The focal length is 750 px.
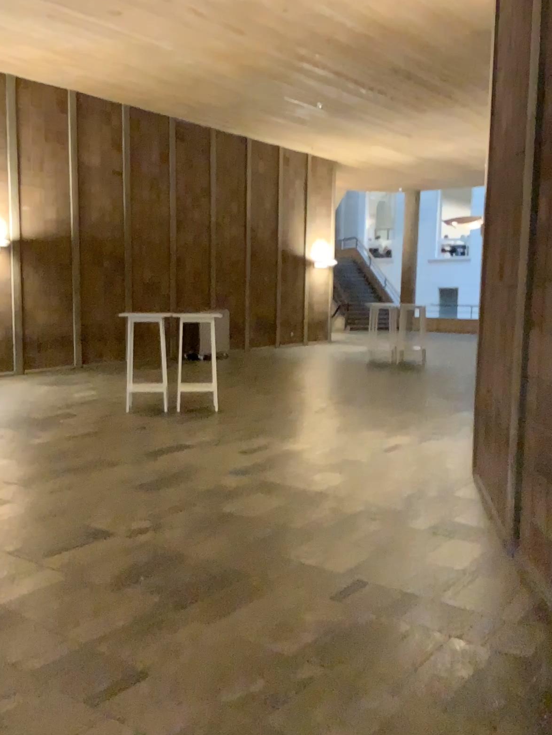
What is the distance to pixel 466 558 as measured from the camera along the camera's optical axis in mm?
4295

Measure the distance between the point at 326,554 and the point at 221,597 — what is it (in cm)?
82

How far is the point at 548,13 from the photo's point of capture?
3633mm

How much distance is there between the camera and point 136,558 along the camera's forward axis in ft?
13.7

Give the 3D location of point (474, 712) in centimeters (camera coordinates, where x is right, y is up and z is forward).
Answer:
(72, -126, 275)

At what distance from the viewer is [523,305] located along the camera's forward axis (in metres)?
4.04

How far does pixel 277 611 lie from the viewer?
356 cm

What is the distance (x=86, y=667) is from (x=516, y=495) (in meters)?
2.57

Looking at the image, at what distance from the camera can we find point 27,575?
3.88 m

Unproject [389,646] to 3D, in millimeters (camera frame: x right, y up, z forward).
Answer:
(489, -1201, 3242)

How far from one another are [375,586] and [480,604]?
20.7 inches

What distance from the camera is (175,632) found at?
10.9 ft

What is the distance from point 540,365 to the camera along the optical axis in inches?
156

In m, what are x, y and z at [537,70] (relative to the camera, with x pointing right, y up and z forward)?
(1.27, 1.45, 3.70)

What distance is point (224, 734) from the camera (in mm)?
2576
